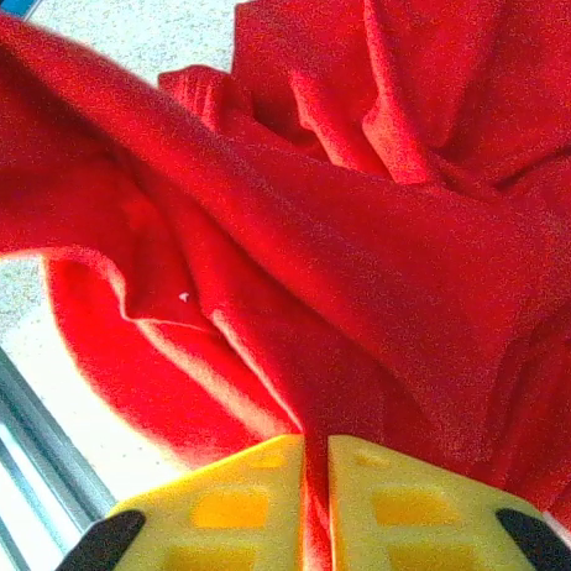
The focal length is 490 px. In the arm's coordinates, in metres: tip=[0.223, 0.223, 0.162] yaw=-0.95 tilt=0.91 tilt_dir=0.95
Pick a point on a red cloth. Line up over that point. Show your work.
Red cloth: pixel (410, 234)
Going straight down, the gripper lands at: (437, 465)
Gap right in the picture ~ 0.016 m (measured parallel to the ground, though from here the point appears left of the landing spot)
Gap up in the picture ~ 0.061 m
Picture right, in the arm's axes = (cos(yaw), sin(yaw)) = (cos(-0.95), sin(-0.95)) = (0.582, -0.813)
Picture up, in the arm's axes = (-sin(yaw), cos(yaw)) = (0.813, 0.582)
Move = gap right * picture right + gap up * picture up = 0.016 * (0.582, -0.813) + 0.061 * (0.813, 0.582) = (0.059, 0.022) m
Target = tip + move = (0.223, 0.223) + (0.059, 0.022) = (0.282, 0.245) m
Distance to move = sqrt(0.059**2 + 0.022**2) = 0.063 m
Lined up already (within 0.02 m)? 0.063 >= 0.02, so no
